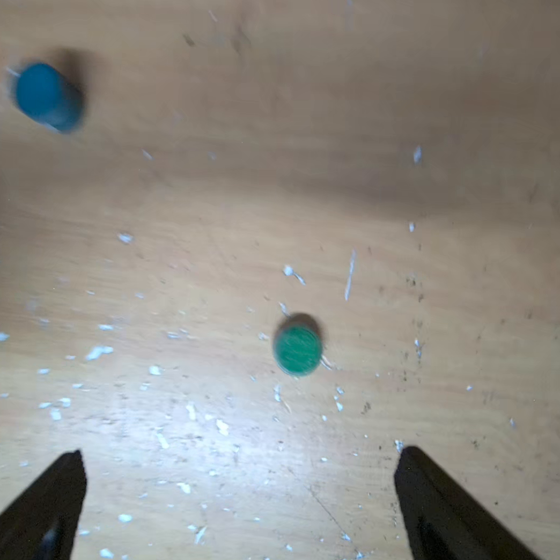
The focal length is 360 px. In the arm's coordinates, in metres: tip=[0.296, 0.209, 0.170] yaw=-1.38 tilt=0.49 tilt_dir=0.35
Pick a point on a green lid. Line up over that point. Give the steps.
Green lid: at (297, 346)
Spot straight below the gripper: (252, 347)
Gap right in the picture ≈ 0.030 m
Gap up in the picture ≈ 0.004 m
Picture right, in the arm's axes = (cos(yaw), sin(yaw)) = (cos(-1.38), sin(-1.38)) = (0.190, -0.982)
Picture up, in the arm's axes = (-sin(yaw), cos(yaw)) = (0.982, 0.190)
Move = gap right * picture right + gap up * picture up = 0.030 * (0.190, -0.982) + 0.004 * (0.982, 0.190) = (0.010, -0.029) m
Goal = tip + move = (0.296, 0.209) + (0.010, -0.029) = (0.306, 0.180) m
Length of the move = sqrt(0.010^2 + (-0.029)^2) = 0.031 m
Lined up before the move (within 0.02 m)? 0.031 >= 0.02, so no
